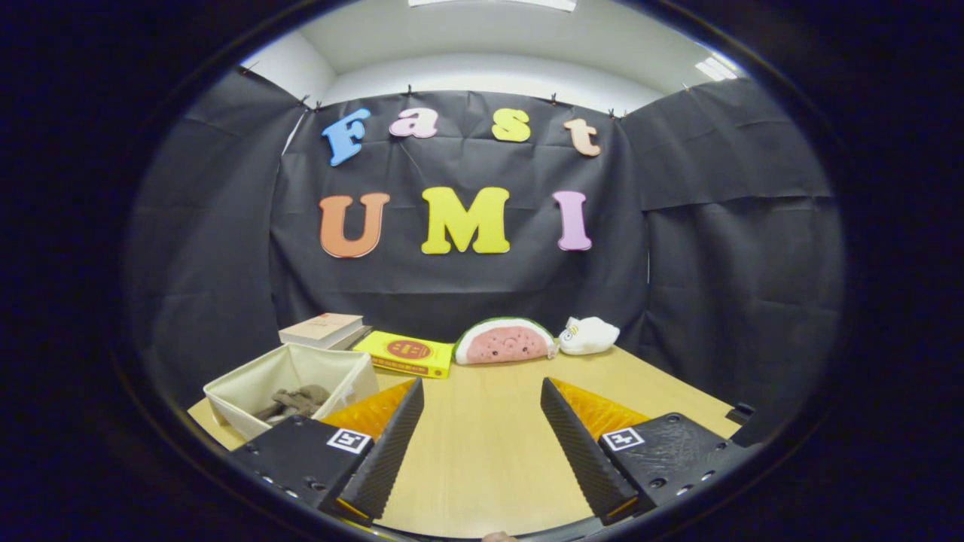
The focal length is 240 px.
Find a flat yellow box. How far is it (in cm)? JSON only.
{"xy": [407, 354], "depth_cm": 59.8}
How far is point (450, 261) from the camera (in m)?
0.980
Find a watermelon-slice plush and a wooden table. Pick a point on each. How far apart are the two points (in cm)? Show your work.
Watermelon-slice plush: at (504, 342), depth: about 65.4 cm
Wooden table: at (482, 452), depth: about 29.3 cm
Offset across the image: about 12.9 cm
Depth offset = 65.4 - 29.3 = 36.1 cm
Distance = sqrt(offset across the image^2 + depth offset^2) = sqrt(12.9^2 + 36.1^2) = 38.3 cm
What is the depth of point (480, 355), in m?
0.644
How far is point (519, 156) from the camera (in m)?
1.019
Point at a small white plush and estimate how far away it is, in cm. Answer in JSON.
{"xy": [587, 335], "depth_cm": 68.4}
